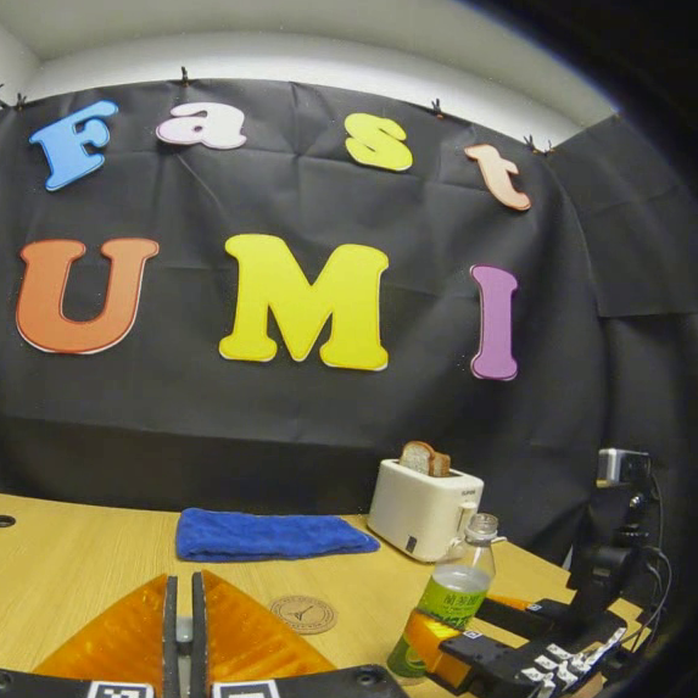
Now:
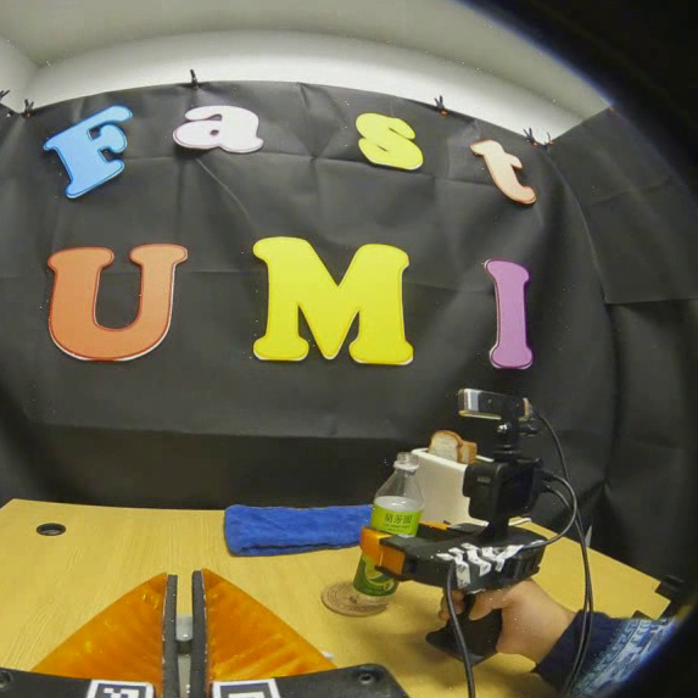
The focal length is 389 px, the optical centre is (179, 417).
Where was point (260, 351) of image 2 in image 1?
[226, 350]
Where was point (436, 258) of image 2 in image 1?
[419, 262]
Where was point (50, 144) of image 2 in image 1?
[36, 137]
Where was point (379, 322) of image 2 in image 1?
[353, 325]
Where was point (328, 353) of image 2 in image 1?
[297, 355]
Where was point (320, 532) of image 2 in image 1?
[275, 542]
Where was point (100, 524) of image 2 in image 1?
[51, 519]
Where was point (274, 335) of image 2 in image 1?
[242, 334]
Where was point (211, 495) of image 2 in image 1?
[167, 496]
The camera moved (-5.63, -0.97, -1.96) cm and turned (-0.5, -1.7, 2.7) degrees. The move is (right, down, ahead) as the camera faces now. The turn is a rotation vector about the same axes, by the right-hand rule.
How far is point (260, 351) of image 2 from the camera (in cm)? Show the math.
Same point in image 1: (226, 350)
Lens distortion: too large to triangulate
Estimated depth: about 73.3 cm
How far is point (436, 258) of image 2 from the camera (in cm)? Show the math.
Same point in image 1: (419, 262)
Lens distortion: too large to triangulate
Estimated depth: about 67.2 cm
